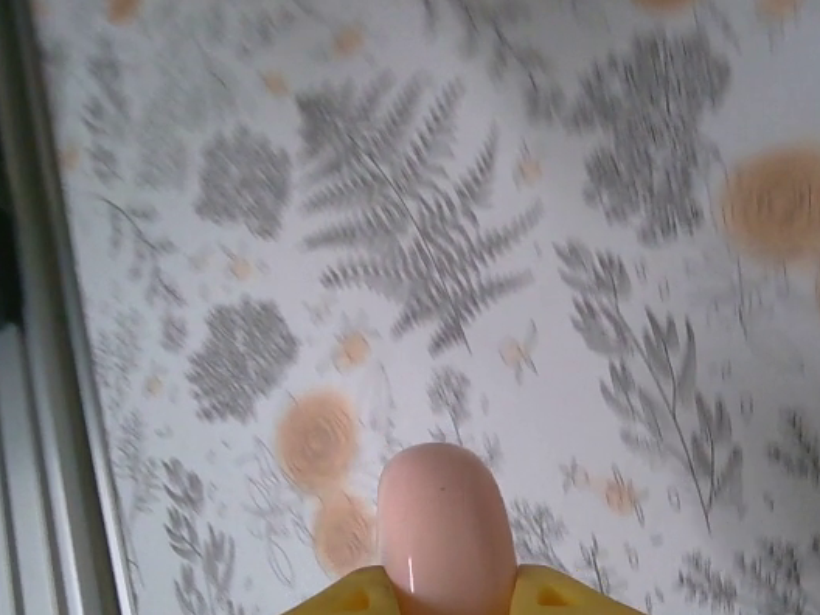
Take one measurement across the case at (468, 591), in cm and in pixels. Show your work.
Real size ≈ 1.6 cm
Opposite edges: (399, 602), (513, 584)
Apparent size = √((513 - 399)² + (602 - 584)²) = 115 px
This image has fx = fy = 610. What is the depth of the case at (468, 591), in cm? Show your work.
Depth = focal length · real size / apparent size = 610 · 1.6 / 115 = 8.5 cm
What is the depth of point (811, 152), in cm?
19.9
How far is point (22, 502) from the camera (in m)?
0.32
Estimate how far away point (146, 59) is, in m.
0.35
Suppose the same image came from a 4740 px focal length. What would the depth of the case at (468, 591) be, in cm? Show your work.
Depth = focal length · real size / apparent size = 4740 · 1.6 / 115 = 65.9 cm
